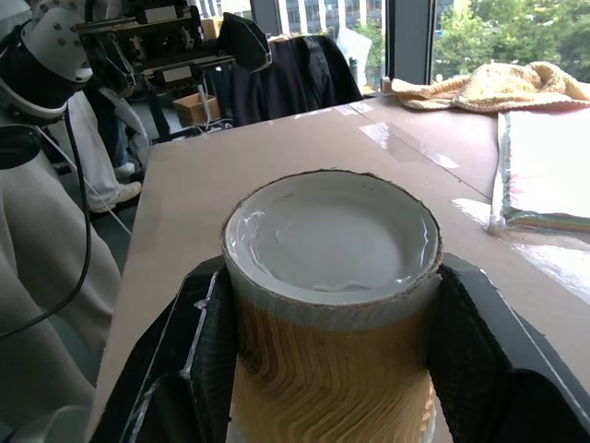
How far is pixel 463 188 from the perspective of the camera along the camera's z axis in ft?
1.24

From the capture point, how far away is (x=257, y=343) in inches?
3.08

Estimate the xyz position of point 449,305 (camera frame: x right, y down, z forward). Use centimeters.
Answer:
(3.3, 1.7, 7.3)

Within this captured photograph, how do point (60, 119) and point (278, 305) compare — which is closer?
point (278, 305)

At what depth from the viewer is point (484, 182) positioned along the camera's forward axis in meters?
0.38

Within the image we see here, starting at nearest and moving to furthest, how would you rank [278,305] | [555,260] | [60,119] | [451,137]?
[278,305], [555,260], [60,119], [451,137]

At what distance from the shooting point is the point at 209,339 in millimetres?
67

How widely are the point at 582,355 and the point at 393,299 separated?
0.740ft

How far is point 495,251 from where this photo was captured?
11.71 inches

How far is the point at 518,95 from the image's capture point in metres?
0.51

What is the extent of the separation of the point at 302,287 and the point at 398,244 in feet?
0.08

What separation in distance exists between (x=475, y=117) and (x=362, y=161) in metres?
0.20

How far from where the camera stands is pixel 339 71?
1.01m

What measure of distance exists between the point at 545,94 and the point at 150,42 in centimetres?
53.4

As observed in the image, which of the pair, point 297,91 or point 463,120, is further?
point 297,91

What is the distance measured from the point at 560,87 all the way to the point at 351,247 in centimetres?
59.8

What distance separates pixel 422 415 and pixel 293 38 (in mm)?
1033

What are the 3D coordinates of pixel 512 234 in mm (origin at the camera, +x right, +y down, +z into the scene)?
(193, 12, 309)

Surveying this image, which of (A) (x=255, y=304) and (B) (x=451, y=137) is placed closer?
(A) (x=255, y=304)

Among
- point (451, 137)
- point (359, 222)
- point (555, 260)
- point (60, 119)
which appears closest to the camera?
point (359, 222)

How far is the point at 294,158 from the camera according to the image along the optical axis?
0.51m

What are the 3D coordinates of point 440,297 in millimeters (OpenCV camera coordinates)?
(33, 17, 77)

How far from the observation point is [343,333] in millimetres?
68
